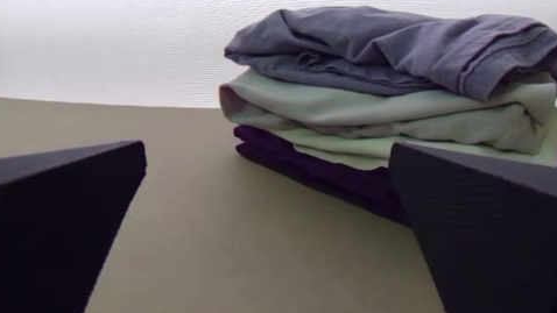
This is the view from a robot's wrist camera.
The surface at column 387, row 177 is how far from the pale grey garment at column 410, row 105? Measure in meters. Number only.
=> 0.062
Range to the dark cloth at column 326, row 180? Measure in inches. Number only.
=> 14.4
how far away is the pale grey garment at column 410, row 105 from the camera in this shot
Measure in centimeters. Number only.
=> 27.9
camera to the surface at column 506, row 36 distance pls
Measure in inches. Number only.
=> 9.7
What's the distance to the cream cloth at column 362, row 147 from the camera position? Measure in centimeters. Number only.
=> 31.1
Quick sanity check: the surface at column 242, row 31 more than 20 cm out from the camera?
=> Yes
